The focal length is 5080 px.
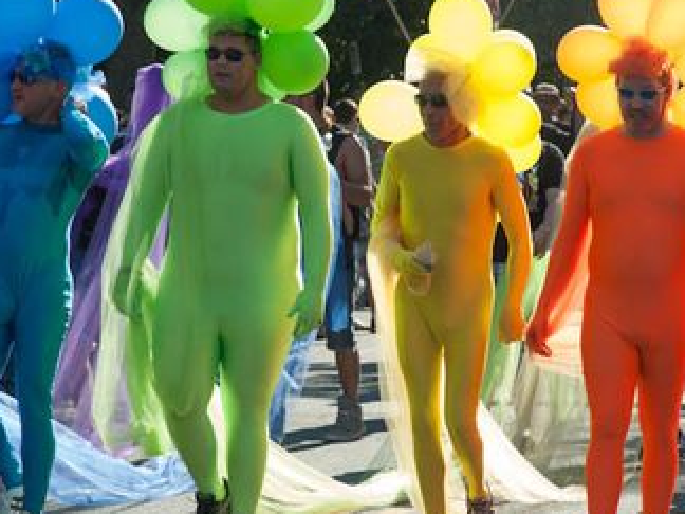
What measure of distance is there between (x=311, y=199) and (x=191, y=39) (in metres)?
1.33

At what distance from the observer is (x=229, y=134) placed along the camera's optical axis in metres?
17.3

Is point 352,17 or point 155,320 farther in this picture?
point 352,17

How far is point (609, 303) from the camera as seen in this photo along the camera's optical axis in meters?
16.5

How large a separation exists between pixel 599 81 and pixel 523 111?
592mm

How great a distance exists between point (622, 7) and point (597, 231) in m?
0.98

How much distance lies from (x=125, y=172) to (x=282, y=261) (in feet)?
23.5

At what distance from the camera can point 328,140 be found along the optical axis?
27965 mm

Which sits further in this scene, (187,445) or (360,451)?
(360,451)

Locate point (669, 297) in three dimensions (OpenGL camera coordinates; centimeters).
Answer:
(106, -13, -1648)

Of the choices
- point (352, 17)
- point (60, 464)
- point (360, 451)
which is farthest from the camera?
point (352, 17)

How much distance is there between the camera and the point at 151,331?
18375 mm

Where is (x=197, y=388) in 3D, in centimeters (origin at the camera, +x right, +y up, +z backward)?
(-49, -45, -1730)

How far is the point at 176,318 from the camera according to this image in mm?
17358

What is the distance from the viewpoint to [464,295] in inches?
679

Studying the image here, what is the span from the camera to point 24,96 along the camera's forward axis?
1824cm

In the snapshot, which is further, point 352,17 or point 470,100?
point 352,17

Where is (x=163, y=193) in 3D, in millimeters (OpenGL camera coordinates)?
(-621, 221, -17680)

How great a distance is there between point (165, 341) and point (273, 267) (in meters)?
0.45

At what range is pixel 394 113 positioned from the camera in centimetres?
1874

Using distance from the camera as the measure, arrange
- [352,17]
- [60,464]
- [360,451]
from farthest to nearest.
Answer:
1. [352,17]
2. [360,451]
3. [60,464]

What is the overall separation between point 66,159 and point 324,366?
16939mm

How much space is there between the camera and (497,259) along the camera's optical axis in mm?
25053
